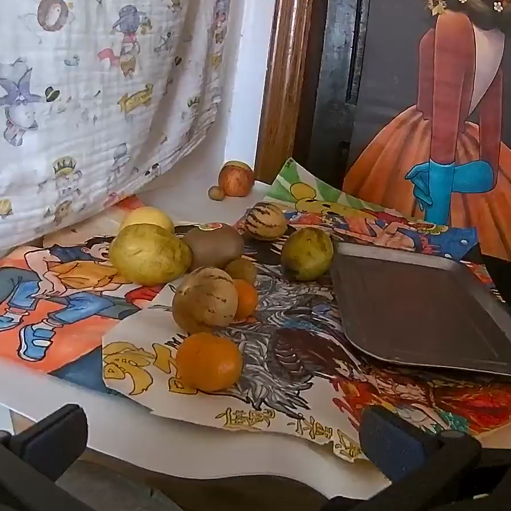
Input: To push the metal tray near column 410, row 309 out of the shot without it ever being centred, should the camera turn right or left?
A: right B: left
Output: B
Input: Drag the metal tray near column 410, row 309 horizontally toward the nearest side edge of the frame. Which of its sides is at the back, right or left?
A: left B: right
Output: A
